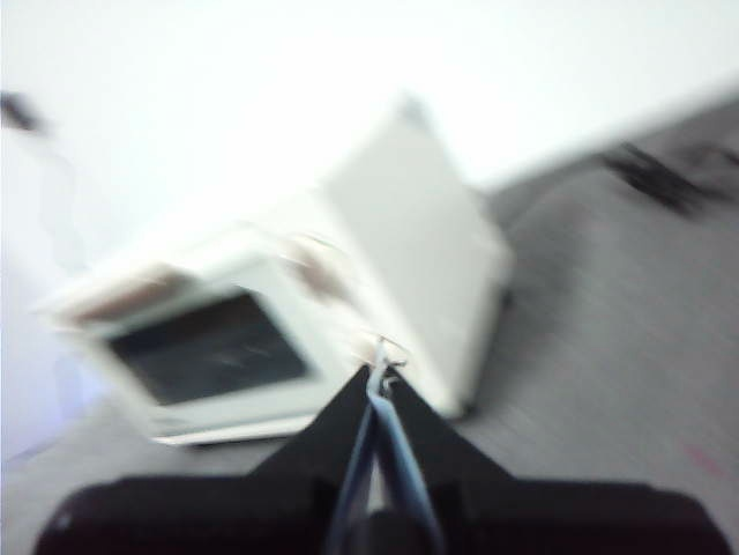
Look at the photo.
Query: How far in the gripper's pointing direction does the oven located at (393, 243) lie beyond the fingertips? Use a full sentence.
Result: The axial distance from the jaws to the oven located at (393, 243) is 20.7 cm.
Query: State the lateral offset of the oven located at (393, 243) with respect to the gripper tips. Use a full sentence.
Result: I need to move sideways to line up with the oven located at (393, 243), and the move is 1.0 cm right.
